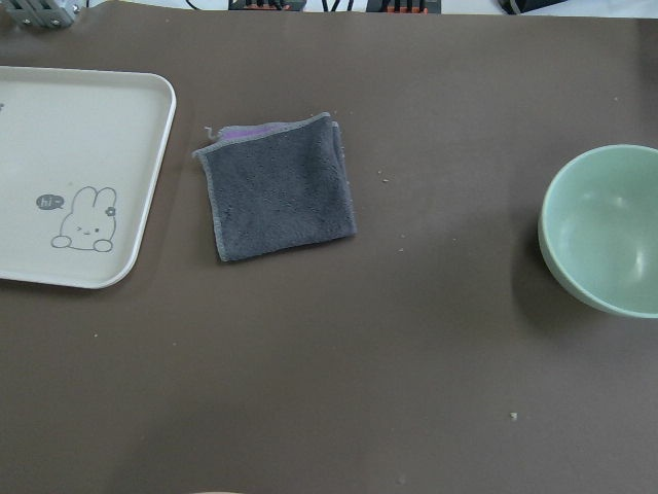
<question>What depth does the camera see the spot at pixel <2, 132> at, in millimetres?</question>
<answer>481</answer>
<question>Please tell me the depth of the spot at pixel <570, 126> as seen from the camera. Use millimetres.</question>
<answer>434</answer>
<question>What's the straight distance from the spot at pixel <104, 173> over to the spot at pixel <100, 381>, in millimetres?</question>
<answer>193</answer>
